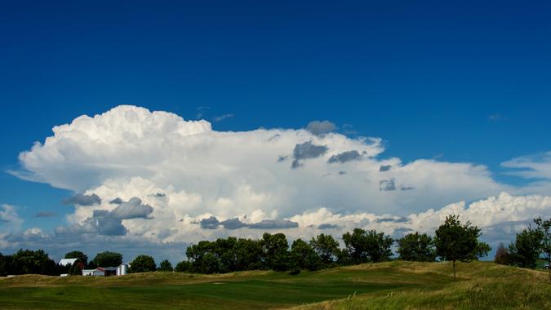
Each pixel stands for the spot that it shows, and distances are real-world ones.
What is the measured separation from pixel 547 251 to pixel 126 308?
60.2 m

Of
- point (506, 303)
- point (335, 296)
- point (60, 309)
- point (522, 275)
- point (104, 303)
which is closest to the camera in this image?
point (506, 303)

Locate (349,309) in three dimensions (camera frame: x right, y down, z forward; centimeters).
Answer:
(429, 893, 2775)

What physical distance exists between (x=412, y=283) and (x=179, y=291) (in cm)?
3753

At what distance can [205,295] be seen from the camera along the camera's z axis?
2228 inches

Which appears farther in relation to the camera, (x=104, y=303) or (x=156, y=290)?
(x=156, y=290)

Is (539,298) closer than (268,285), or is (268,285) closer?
(539,298)

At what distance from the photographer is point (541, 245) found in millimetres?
71562

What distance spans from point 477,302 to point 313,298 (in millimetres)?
32105

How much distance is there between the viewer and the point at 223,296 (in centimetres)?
5844

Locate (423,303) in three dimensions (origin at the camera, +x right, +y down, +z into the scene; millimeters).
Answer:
(8258, 8327, 26859)

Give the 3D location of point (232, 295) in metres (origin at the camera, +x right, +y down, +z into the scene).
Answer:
(-5.43, 17.67, 60.31)

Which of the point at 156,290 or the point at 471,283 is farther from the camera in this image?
the point at 156,290

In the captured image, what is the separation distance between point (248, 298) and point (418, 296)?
3206cm

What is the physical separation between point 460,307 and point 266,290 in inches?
1865

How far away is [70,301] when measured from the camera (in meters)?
45.1

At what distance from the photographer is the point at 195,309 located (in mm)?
44219

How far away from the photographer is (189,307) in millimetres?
45781

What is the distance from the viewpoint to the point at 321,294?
60.7 metres

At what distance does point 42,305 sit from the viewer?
39.9m

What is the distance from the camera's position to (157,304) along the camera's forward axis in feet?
153

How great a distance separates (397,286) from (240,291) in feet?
73.2

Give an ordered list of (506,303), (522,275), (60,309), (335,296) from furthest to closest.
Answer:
(522,275)
(335,296)
(60,309)
(506,303)
